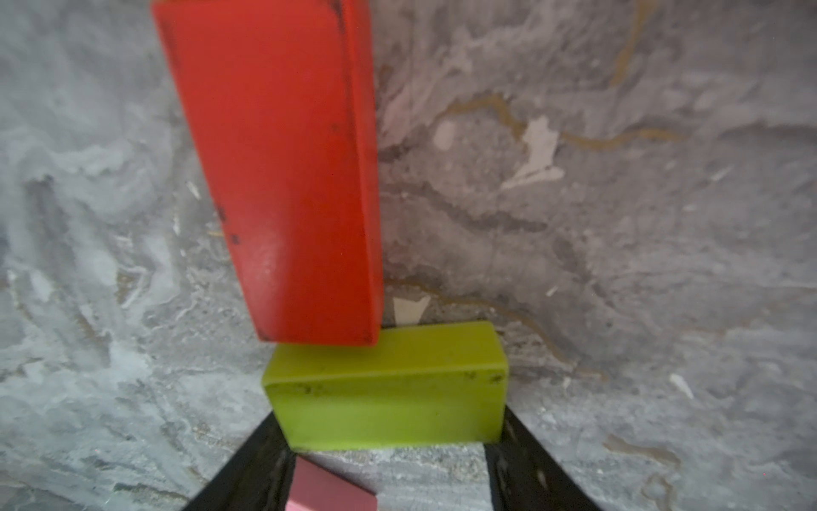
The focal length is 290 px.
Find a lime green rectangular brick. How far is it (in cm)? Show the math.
Pixel: (421, 389)
Opposite edges: (267, 393), (507, 380)
Size in pixels = sqrt((507 - 267)^2 + (393 - 380)^2) = 240 px
True size ≈ 6.0 cm
Depth = focal length * true size / size in pixels = 290 * 6.0 / 240 = 7.2 cm
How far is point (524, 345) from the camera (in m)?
0.083
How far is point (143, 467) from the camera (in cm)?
13.7
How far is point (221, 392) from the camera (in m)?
0.105
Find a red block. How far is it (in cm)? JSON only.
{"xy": [270, 62], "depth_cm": 4.2}
